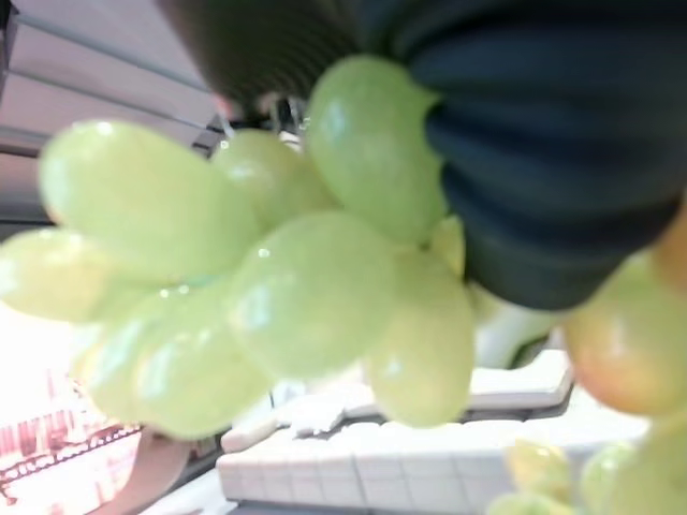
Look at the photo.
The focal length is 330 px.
Pixel (187, 338) closer than 0.081 meters to the lens? (yes/no)
yes

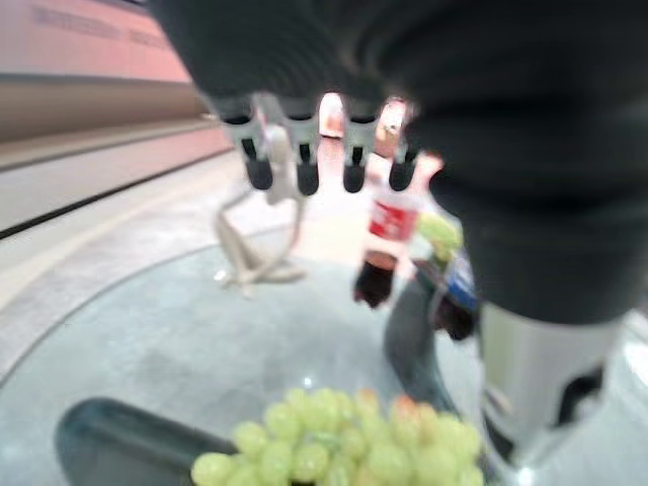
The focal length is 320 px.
Pixel (265, 94) closer than 0.044 meters to the lens? (yes/no)
no

